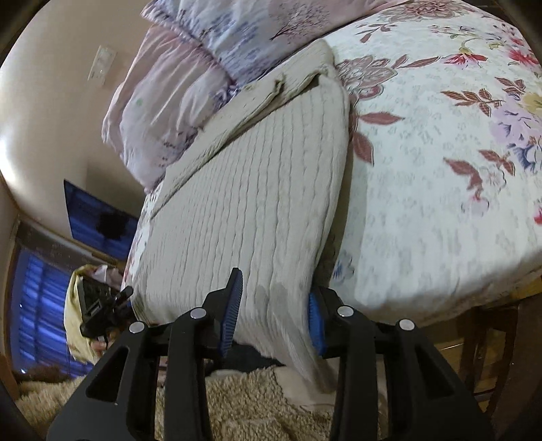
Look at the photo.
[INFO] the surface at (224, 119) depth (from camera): 36 centimetres
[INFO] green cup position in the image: not in this picture
